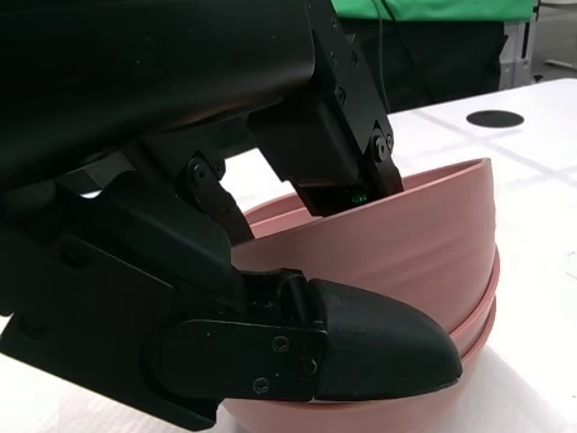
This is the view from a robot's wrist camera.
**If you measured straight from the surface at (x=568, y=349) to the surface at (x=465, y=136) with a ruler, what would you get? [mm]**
298

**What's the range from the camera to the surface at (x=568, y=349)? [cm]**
22.7

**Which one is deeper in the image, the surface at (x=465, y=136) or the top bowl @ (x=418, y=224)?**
surface at (x=465, y=136)

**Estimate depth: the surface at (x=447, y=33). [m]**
0.866

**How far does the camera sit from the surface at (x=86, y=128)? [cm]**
6.3

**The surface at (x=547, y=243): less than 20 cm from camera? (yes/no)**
No.

